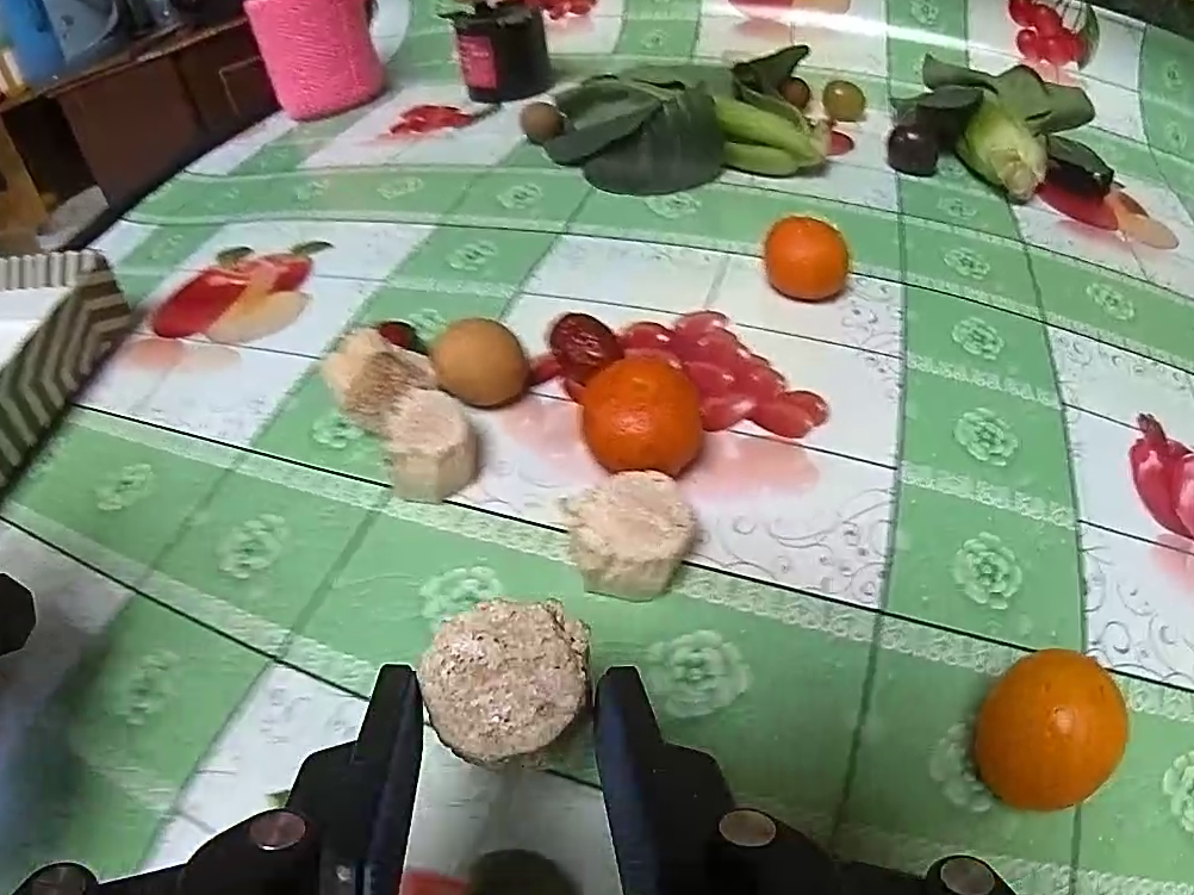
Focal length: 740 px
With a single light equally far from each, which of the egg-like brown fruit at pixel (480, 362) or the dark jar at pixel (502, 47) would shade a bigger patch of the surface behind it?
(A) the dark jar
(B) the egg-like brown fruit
A
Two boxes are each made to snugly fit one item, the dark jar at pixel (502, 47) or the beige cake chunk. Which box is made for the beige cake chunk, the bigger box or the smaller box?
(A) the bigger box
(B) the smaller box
B
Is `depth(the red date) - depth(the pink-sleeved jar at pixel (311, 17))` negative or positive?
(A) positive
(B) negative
B
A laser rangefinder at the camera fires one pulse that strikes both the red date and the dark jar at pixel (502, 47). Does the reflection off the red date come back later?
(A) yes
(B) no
B
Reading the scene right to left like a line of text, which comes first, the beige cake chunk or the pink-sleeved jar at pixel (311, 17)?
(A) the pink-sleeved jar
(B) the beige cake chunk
B
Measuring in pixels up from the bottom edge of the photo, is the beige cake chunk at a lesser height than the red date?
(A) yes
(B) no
A
